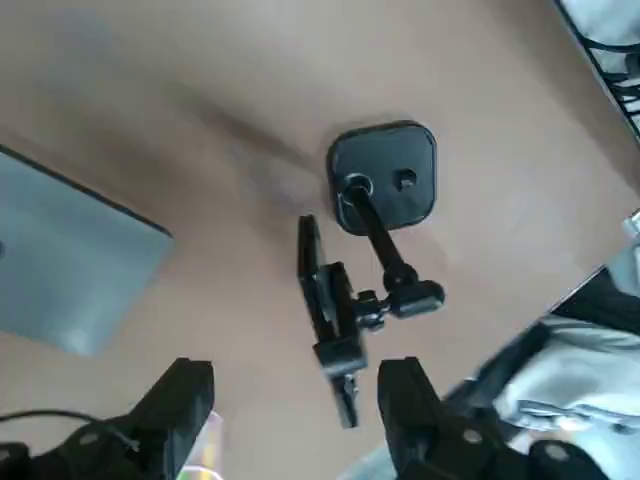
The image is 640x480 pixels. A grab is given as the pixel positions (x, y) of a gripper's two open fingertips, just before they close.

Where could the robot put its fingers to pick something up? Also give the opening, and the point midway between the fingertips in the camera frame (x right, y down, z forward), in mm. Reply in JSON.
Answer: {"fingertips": [[390, 316], [410, 241]], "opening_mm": 68, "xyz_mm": [57, 28, 288]}

